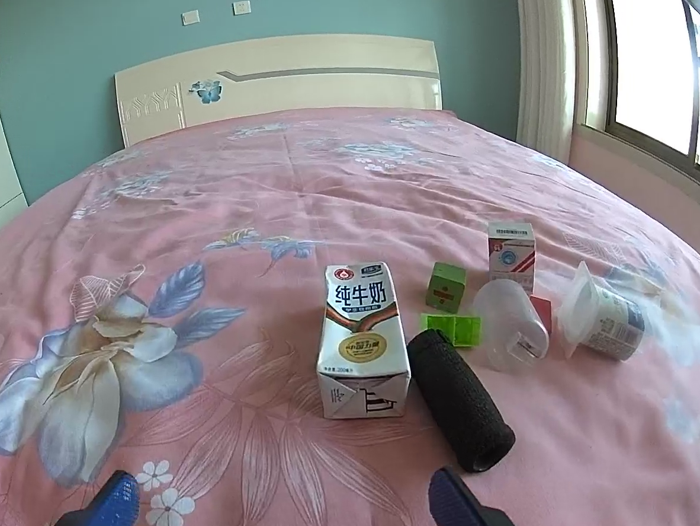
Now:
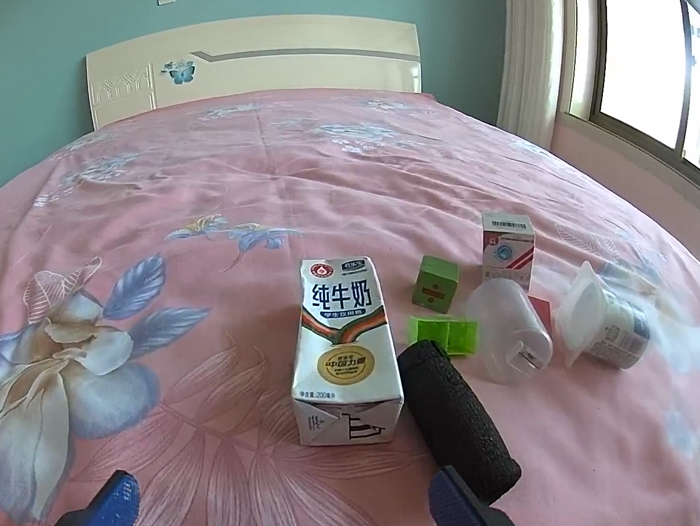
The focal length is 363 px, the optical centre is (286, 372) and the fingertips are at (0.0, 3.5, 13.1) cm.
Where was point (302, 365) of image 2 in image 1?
[326, 348]
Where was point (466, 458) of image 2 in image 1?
[466, 428]
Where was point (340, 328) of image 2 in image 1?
[359, 320]
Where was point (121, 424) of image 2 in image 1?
[169, 399]
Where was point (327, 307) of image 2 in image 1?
[348, 304]
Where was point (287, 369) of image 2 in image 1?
[313, 357]
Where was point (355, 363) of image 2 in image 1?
[370, 346]
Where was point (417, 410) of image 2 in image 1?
[426, 392]
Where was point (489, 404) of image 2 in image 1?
[489, 385]
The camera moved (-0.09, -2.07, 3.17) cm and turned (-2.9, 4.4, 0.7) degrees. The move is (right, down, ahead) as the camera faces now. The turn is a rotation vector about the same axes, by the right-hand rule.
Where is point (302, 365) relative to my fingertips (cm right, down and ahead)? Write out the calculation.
Same point in image 1: (326, 348)
Lens distortion: small
Without the rotation = (326, 348) rotated by (2.9, -4.4, -0.7) degrees = (298, 329)
Parallax in y = 329 − 365 = -36 px
Pixels from centre = 329 − 372 = -43 px
Depth = (focal length × move down − pixels from centre × move ahead) / parallax = (363 × (-2.07) − (-43) × 3.17) / (-36) = (-751.41 − (-136.31)) / (-36) = -615.1 / (-36) = 17.1 cm
Right of the camera = (x − centre x) × depth / focal length = (302 − 286) × 17.1 / 363 = 0.8 cm
Down from the camera = (y − centre y) × depth / focal length = (365 − 372) × 17.1 / 363 = -0.3 cm
From the fingertips = (right, down, depth) − fingertips = (0.8, -0.3, 17.1) − (0.0, 3.5, 13.1) = (0.8, -3.8, 4.0) cm
Between the fingers? no
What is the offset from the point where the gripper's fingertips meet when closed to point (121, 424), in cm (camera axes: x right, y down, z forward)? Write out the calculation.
Same point in image 1: (169, 399)
Lens distortion: too large to triangulate
Depth by eye ≈ 17.9 cm
Right of the camera ≈ -8.8 cm
Down from the camera ≈ 2.8 cm
From the fingertips = (right, down, depth) − fingertips = (-8.8, 2.8, 17.9) − (0.0, 3.5, 13.1) = (-8.8, -0.7, 4.8) cm
Between the fingers? no
